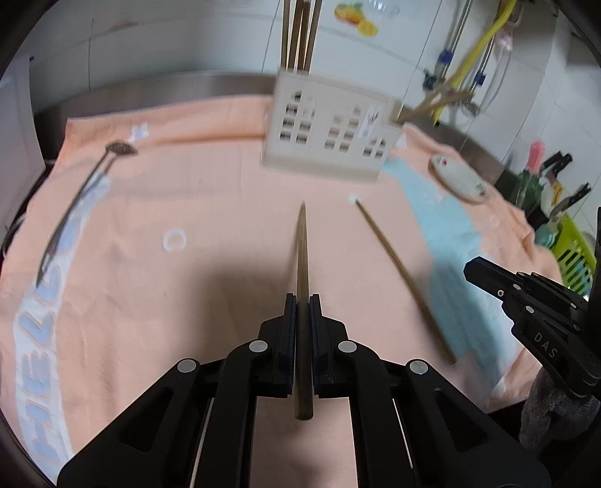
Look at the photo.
Q: Quick one: depth of the spot at (301,127), in millimetres? Roughly is fine. Reply in plain English.
A: 273 mm or so.
Q: does the camera sit more than 200 mm from the spot at (243,121)
A: yep
Q: Work out how far the spot at (301,127) is from the spot at (377,243). Measure in millimetres. Roughly is fine. Reply in plain English.
A: Close to 175 mm.
Q: Is the spot at (467,86) located more distant from the camera compared to the spot at (187,258)?
A: yep
Q: Estimate the distance that separates the spot at (243,121) and the spot at (187,258). Measure in millimetres. Roughly is fine. Reply in plain English.
A: My estimate is 257 mm.
Q: Tell me the distance from the viewpoint to the spot at (216,343). Measure in millimetres. Roughly is fine. Reply in plain English.
A: 152 mm, roughly.
Q: Measure the straight-line distance from the spot at (216,343) to the spot at (467,86). Measure in millimetres. Roughly is fine. Reply in plain English.
A: Roughly 732 mm.
Q: Along the viewing direction, how far away is the spot at (377,243), in millimetres? Roughly is fine. Reply in plain English.
A: 266 mm, roughly.
